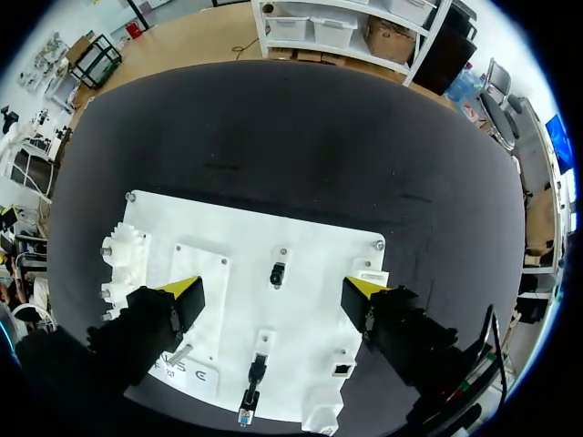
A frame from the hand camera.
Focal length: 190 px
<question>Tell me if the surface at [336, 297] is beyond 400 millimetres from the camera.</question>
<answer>No.</answer>
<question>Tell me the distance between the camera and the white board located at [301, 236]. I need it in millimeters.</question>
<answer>168 millimetres.</answer>
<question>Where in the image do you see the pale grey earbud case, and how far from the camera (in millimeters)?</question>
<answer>Not in frame.</answer>
